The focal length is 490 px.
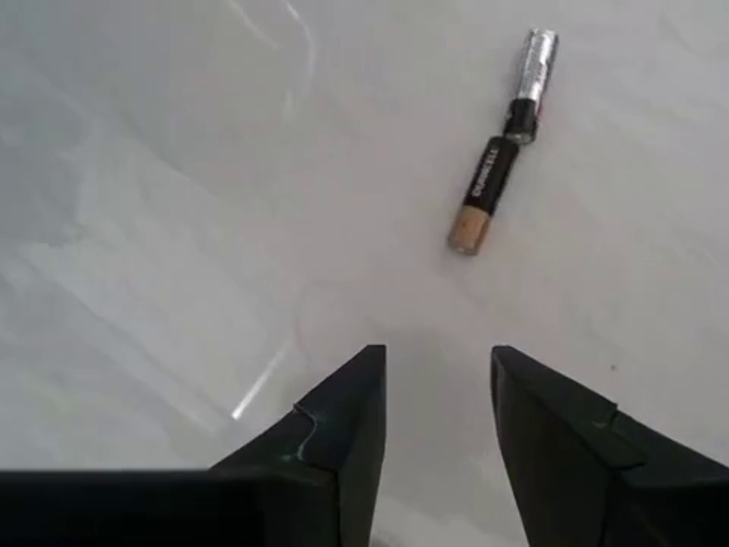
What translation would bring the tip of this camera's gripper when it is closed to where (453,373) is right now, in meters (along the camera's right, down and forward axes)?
(0.019, 0.020, 0.087)

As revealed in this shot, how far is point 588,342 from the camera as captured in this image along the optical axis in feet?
0.631

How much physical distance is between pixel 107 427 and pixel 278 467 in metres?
0.178

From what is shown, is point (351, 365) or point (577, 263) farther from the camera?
point (577, 263)

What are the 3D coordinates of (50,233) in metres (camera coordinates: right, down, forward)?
(-0.135, -0.017, 0.219)

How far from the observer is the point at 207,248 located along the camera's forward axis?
0.697ft

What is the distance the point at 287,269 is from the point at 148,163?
0.079m

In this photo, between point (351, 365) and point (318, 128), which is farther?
point (318, 128)

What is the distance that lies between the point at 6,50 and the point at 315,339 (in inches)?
7.76

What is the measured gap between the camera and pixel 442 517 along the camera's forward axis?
0.611 feet

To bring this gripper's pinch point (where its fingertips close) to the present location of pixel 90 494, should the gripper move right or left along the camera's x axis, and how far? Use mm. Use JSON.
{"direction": "left", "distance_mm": 37}

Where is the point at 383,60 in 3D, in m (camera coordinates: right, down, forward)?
(0.009, -0.095, 0.220)

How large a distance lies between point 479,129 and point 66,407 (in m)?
0.207

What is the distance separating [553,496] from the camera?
0.232 ft

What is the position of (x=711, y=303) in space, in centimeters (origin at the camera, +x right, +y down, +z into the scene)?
(14.0, 1.2, 19.1)

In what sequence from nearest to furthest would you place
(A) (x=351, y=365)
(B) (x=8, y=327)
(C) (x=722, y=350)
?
(A) (x=351, y=365) < (C) (x=722, y=350) < (B) (x=8, y=327)

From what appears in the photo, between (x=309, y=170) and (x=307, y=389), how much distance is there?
0.301ft

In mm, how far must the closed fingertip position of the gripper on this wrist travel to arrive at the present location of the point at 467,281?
97

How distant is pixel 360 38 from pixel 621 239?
144mm

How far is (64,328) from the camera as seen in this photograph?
0.694ft

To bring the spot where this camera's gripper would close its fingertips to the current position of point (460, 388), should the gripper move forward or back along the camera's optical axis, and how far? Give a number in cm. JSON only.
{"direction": "forward", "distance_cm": 8.5}

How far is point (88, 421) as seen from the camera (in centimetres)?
20.4

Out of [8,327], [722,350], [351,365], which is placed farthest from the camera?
[8,327]

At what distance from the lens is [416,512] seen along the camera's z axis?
187mm

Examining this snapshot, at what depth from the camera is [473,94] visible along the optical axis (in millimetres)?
214

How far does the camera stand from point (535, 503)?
77mm

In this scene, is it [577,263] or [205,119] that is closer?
[577,263]
